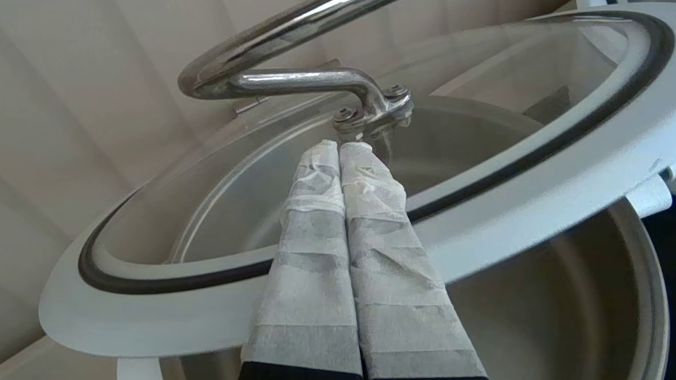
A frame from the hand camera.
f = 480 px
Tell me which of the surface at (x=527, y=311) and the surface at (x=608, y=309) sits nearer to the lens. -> The surface at (x=608, y=309).
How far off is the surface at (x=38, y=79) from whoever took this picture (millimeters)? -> Roughly 313 millimetres.
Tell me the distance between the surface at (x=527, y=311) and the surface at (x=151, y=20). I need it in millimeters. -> Roughly 351 millimetres.
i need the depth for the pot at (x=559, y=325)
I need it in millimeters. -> Roughly 341 millimetres.
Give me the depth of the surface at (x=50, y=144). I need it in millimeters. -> Roughly 347 millimetres.
